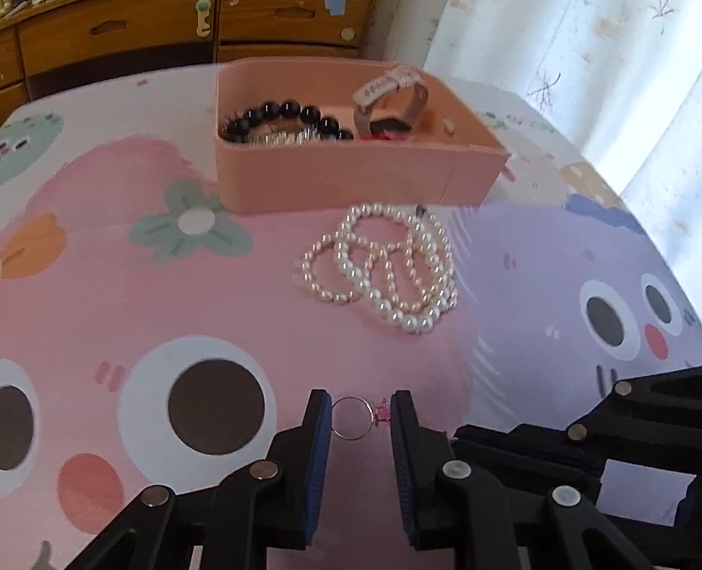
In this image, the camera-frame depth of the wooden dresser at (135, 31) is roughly 21 inches.
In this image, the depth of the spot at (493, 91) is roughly 17 inches.
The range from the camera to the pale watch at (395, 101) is 12 inches.
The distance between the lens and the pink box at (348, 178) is 8 inches.
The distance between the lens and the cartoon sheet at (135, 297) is 6 inches.
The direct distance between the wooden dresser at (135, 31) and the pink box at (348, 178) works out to 30 inches.
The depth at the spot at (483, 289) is 8 inches.
